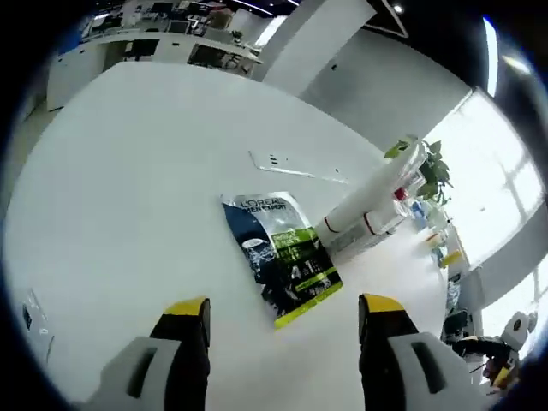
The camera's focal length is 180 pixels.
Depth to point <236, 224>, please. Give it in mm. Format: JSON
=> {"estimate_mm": 193}
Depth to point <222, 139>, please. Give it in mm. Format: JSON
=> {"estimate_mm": 270}
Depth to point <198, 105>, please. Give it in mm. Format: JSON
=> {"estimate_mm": 295}
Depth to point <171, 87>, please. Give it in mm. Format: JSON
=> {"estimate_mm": 288}
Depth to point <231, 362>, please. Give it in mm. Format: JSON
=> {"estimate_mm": 114}
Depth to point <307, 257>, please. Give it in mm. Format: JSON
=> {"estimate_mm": 216}
